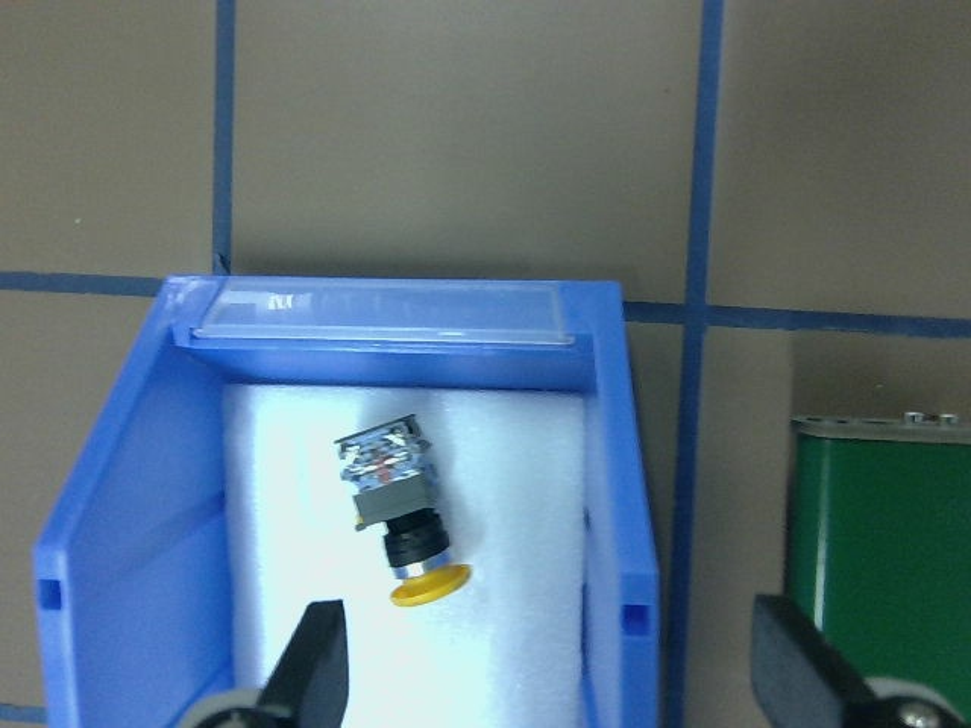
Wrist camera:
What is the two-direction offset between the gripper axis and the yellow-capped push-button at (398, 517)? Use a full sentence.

To line the gripper up with the yellow-capped push-button at (398, 517) in its own frame, it should move 5.3 centimetres left and 2.5 centimetres down.

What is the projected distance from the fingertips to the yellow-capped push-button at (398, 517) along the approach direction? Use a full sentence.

To be level with the yellow-capped push-button at (398, 517), the gripper must still advance 14.3 centimetres.

